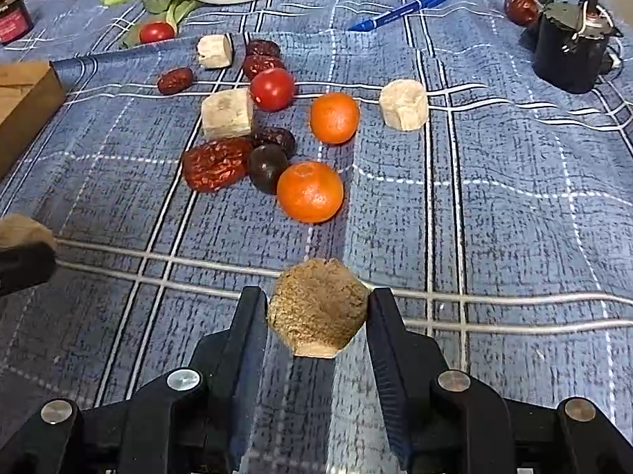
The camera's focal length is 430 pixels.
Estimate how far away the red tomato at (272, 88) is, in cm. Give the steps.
Physical size ≈ 2.9 cm
Edges: (264, 71), (283, 109)
Size in pixels = √((283 − 264)² + (109 − 71)²) = 42 px
Depth = focal length × physical size / size in pixels = 430 × 2.9 / 42 = 29.7 cm
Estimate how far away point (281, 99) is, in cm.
28.0
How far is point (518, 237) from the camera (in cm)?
20.0
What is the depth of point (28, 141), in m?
0.30
